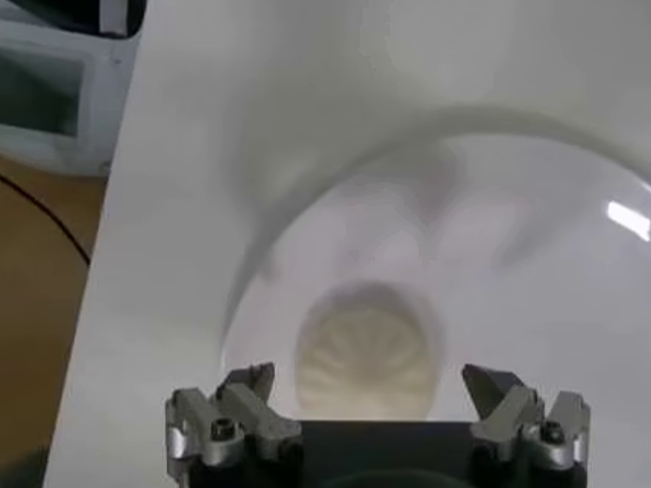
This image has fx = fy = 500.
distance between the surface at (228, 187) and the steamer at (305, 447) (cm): not found
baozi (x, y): (369, 352)
